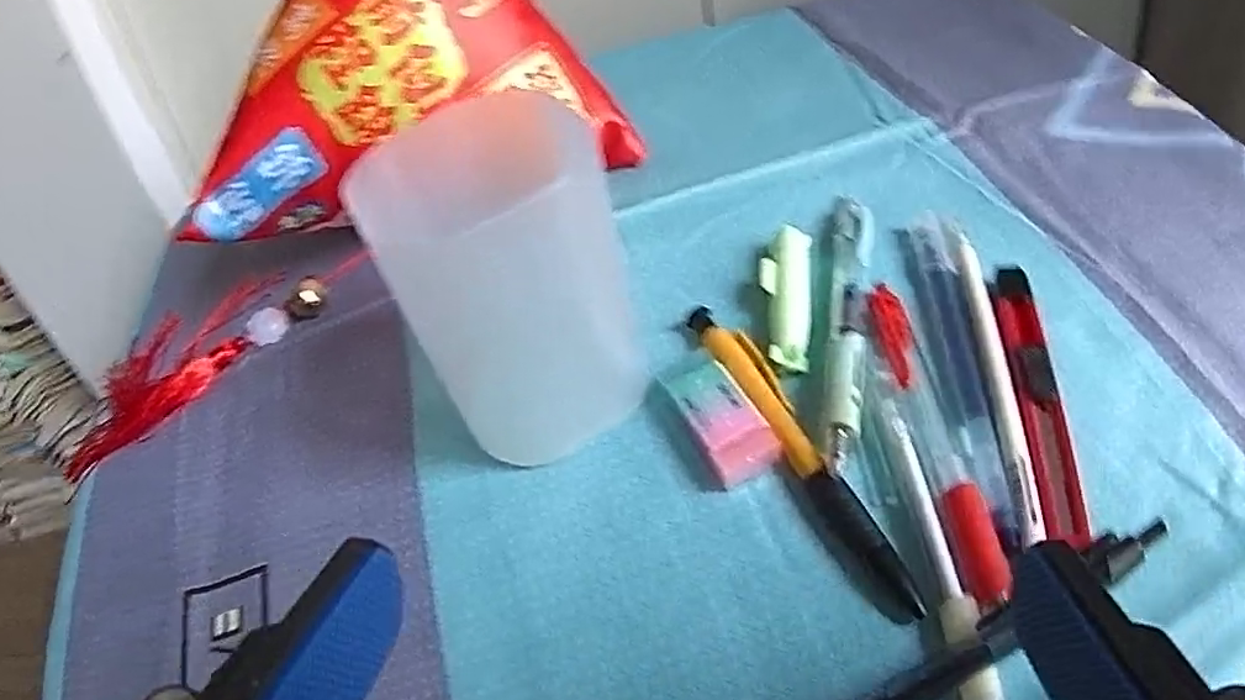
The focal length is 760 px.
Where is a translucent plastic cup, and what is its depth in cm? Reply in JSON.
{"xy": [539, 304], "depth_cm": 19.6}
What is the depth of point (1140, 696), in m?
0.07
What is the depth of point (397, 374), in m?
0.27
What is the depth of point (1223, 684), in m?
0.15
